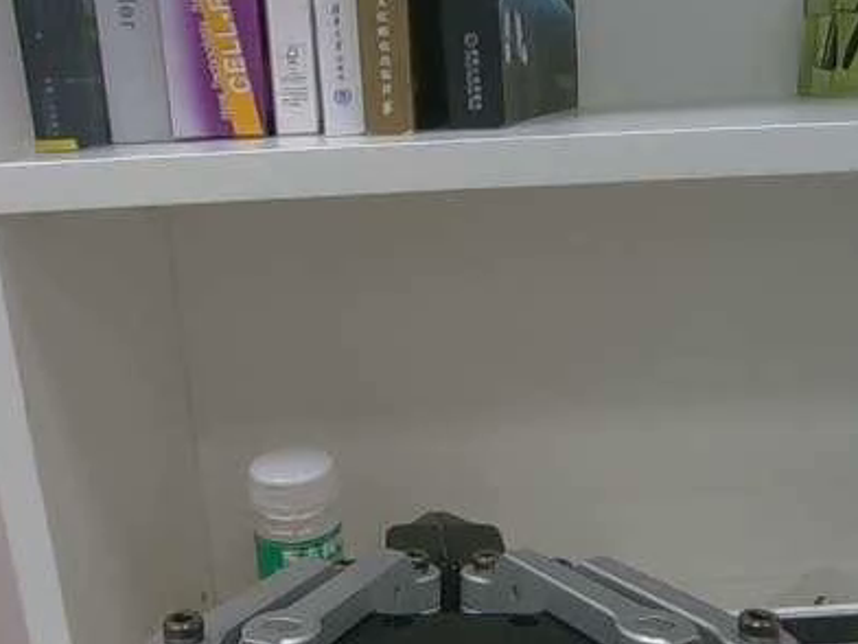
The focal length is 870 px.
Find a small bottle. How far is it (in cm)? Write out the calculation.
Position in the image: (294, 487)
Opposite edges: (256, 515), (332, 507)
Apparent span = sqrt((332 - 256)^2 + (515 - 507)^2) = 76 px
Physical span ≈ 3.4 cm
Depth = focal length * physical span / apparent span = 870 * 3.4 / 76 = 38.9 cm
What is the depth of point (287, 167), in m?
0.310
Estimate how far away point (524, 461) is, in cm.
60.8
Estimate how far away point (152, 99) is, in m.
0.375
